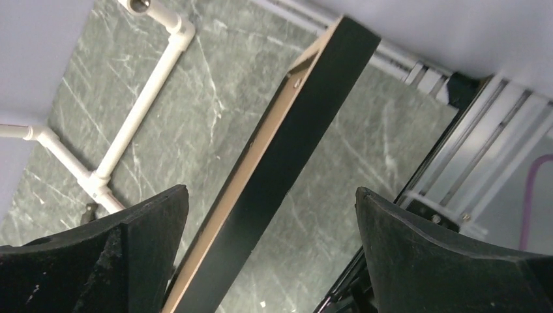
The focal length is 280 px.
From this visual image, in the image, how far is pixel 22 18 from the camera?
1.677ft

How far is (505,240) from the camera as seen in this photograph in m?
0.37

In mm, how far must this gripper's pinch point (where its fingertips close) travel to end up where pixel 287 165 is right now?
22

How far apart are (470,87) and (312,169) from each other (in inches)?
9.99

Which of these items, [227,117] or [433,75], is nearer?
[433,75]

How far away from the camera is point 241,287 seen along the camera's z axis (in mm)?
493

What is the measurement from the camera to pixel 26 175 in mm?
661

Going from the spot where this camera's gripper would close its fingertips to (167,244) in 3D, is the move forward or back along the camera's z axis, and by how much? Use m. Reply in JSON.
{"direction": "back", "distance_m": 0.031}

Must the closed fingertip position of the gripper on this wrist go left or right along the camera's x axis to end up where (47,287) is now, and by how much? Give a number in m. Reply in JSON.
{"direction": "left", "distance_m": 0.044}

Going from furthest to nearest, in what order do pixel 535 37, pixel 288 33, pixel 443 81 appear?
pixel 288 33, pixel 443 81, pixel 535 37

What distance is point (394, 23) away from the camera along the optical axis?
1.255 ft

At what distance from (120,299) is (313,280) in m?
0.41

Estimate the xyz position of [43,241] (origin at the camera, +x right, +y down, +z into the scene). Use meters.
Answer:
(-0.066, 0.024, 0.077)

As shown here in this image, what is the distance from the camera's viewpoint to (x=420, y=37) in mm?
375

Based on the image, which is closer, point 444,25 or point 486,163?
point 444,25

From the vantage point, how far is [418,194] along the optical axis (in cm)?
40.3

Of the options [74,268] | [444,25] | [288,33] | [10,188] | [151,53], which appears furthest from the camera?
[10,188]

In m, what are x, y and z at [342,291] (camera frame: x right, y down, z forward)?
(0.095, 0.213, 0.439)

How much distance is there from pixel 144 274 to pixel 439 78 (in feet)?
1.46

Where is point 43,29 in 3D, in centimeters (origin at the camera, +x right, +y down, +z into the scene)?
(-46.3, -24.4, 54.4)

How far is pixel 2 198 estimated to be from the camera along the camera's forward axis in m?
0.67

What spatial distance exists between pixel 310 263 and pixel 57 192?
58.6 cm

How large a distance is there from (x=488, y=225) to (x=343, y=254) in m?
0.20

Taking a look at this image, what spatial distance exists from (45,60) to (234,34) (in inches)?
16.36

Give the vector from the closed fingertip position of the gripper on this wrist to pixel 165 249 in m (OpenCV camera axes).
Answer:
(-0.043, 0.020, -0.033)

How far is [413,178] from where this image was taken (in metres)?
0.41

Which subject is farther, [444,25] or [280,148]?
[444,25]
